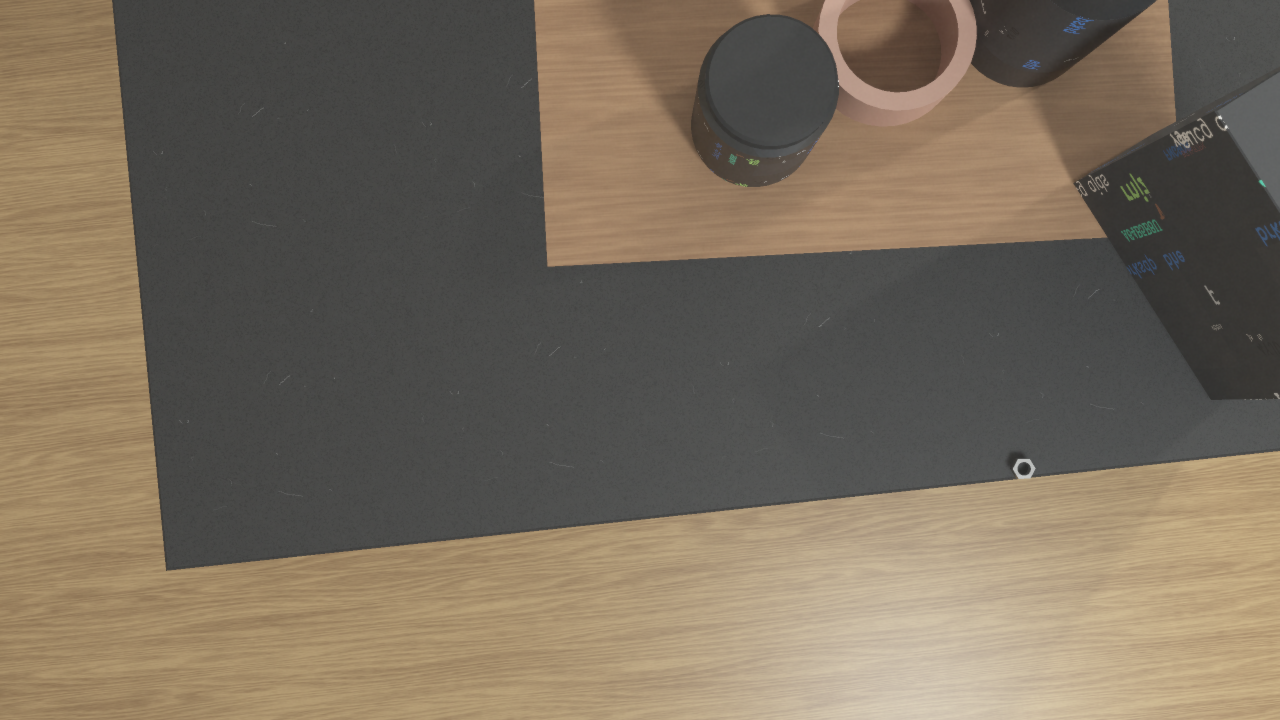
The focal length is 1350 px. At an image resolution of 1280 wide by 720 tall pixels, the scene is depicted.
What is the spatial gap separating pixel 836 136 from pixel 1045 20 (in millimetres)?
168

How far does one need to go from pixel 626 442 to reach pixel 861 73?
28.8 centimetres

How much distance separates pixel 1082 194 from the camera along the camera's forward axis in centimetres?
87.9

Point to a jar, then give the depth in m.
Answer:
[763,99], 0.754 m

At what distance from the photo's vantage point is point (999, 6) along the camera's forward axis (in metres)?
0.793

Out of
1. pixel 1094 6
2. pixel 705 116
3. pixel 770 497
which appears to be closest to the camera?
pixel 1094 6

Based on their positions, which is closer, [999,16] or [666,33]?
[999,16]

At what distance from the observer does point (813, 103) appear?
754mm

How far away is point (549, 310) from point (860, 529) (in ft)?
3.231

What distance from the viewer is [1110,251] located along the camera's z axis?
0.883m

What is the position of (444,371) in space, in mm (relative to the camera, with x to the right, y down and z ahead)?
(-128, 8, 880)

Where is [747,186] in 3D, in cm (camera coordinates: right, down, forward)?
(7.0, -11.3, 87.6)

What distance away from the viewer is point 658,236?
0.882m

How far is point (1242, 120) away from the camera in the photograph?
0.665 m

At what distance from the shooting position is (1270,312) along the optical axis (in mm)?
733

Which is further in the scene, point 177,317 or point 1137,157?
point 177,317

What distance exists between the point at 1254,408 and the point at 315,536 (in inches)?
24.35

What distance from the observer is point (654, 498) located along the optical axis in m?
0.877
